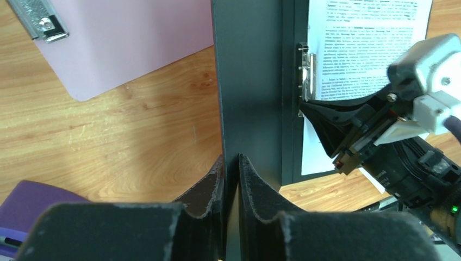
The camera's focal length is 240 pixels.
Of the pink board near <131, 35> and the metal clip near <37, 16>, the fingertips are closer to the pink board.
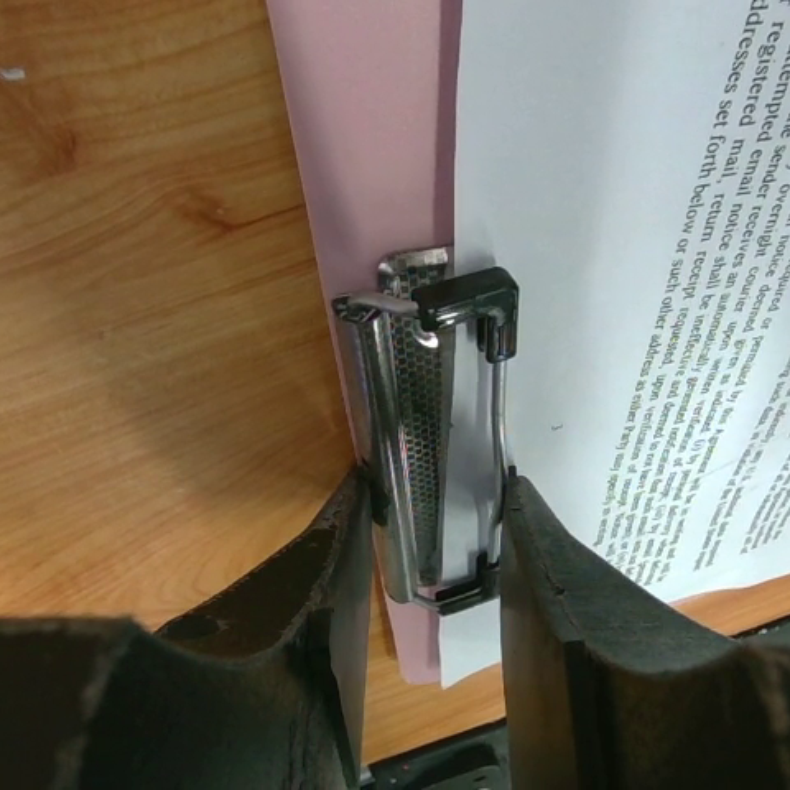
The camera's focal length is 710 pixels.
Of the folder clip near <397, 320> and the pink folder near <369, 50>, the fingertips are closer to the folder clip.
